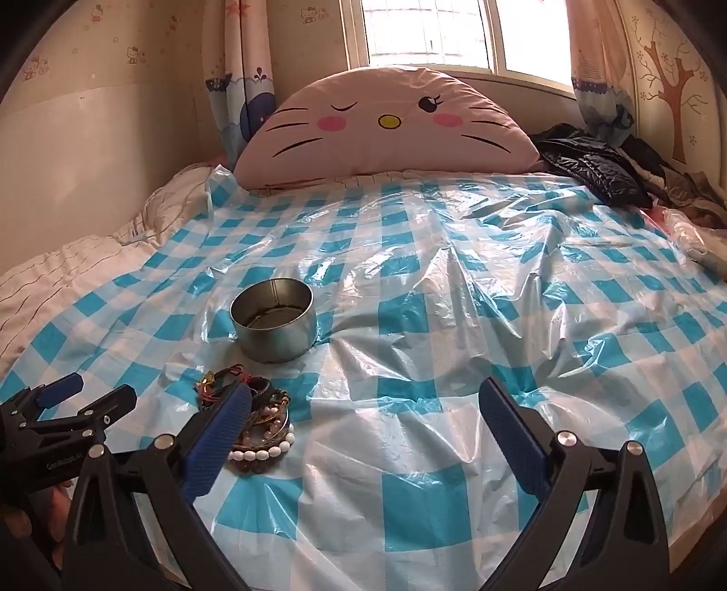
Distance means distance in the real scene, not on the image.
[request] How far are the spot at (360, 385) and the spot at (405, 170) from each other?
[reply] 79.9 cm
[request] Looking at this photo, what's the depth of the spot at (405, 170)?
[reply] 84.5 cm
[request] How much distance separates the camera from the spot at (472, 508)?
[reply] 12.9 cm
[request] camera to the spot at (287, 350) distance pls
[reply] 28.6 cm
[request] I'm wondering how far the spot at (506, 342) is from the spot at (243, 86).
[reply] 116.3 cm
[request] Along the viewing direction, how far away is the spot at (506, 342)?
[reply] 25.5 cm
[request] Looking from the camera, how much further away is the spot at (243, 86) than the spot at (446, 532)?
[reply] 62.1 cm
